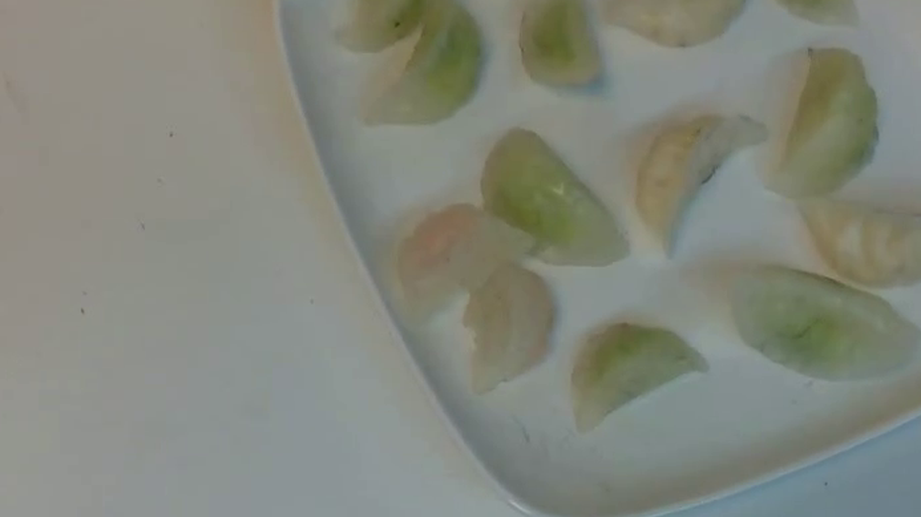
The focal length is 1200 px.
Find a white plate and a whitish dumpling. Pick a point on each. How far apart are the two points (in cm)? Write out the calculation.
White plate: pixel (746, 421), depth ≈ 39.3 cm
Whitish dumpling: pixel (634, 359), depth ≈ 38.5 cm
Gap across the image ≈ 4.3 cm
Depth gap = 39.3 − 38.5 = 0.8 cm
Total distance = √(gap across the image² + depth gap²) = √(4.3² + 0.8²) = 4.4 cm
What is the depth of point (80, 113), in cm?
41.6
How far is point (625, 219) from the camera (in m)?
0.413
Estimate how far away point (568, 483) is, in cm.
38.0
